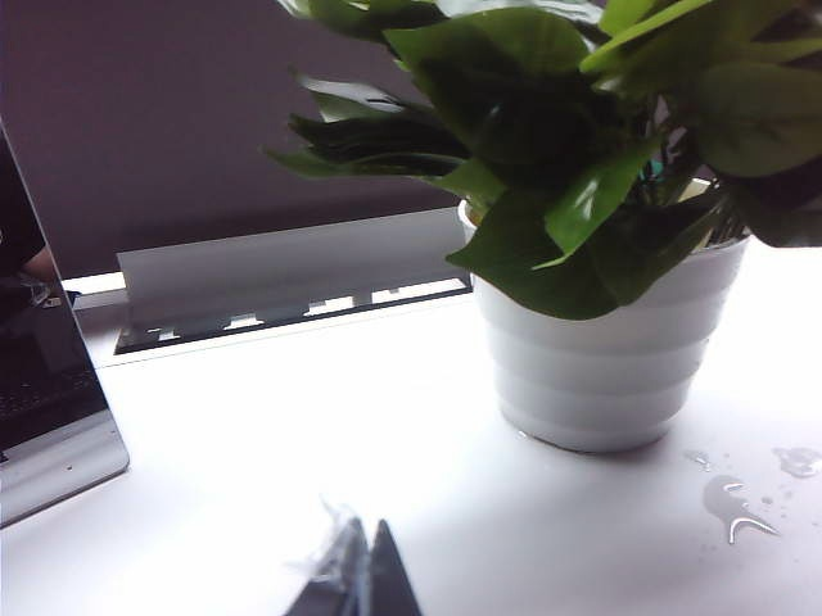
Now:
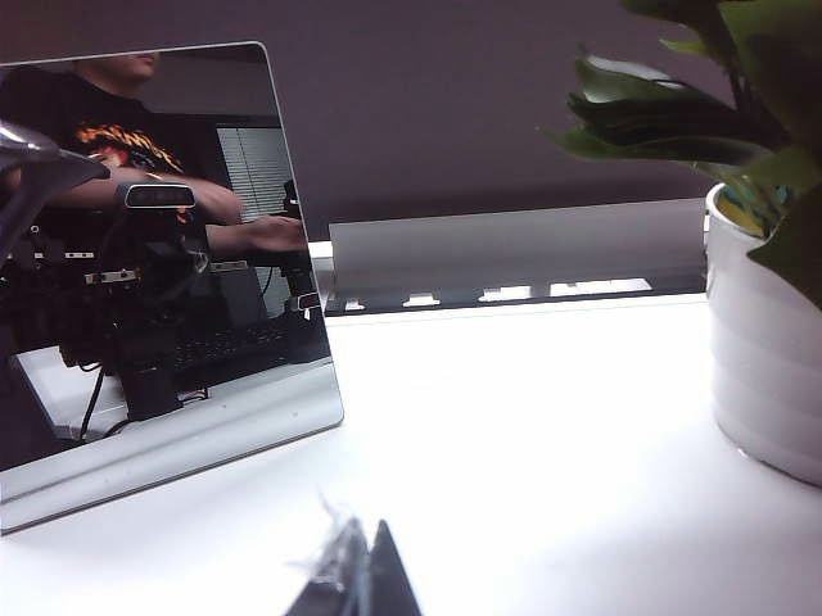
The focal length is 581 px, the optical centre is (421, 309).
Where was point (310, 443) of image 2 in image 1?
[91, 496]
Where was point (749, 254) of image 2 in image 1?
[447, 258]
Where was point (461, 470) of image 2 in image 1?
[258, 495]
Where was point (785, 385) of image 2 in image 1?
[538, 367]
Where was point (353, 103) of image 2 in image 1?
[129, 123]
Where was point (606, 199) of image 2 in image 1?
[407, 208]
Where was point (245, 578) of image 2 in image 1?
out of view
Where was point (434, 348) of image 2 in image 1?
[238, 373]
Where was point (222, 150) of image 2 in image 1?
out of view
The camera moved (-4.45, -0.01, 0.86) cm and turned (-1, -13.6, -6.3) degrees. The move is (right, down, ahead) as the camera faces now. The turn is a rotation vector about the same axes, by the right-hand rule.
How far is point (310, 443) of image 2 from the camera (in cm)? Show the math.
Same point in image 1: (91, 496)
Lens distortion: small
Without the rotation = (91, 496) rotated by (1, 13.6, 6.3) degrees = (240, 441)
Parallax in x = 240 - 310 = -70 px
Pixels from centre = 240 - 421 = -181 px
Depth = (focal length * move right - pixels from centre * move ahead) / parallax = (581 * (-4.45) - (-181) * 0.86) / (-70) = (-2585.45 - (-155.66)) / (-70) = -2429.79 / (-70) = 34.7 cm
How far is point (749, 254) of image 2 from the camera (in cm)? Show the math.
Same point in image 1: (447, 258)
Lens distortion: small
Without the rotation = (447, 258) rotated by (1, 13.6, 6.3) degrees = (596, 257)
Parallax in x = 596 - 749 = -153 px
Pixels from centre = 596 - 421 = 175 px
Depth = (focal length * move right - pixels from centre * move ahead) / parallax = (581 * (-4.45) - 175 * 0.86) / (-153) = (-2585.45 - 150.5) / (-153) = -2735.95 / (-153) = 17.9 cm
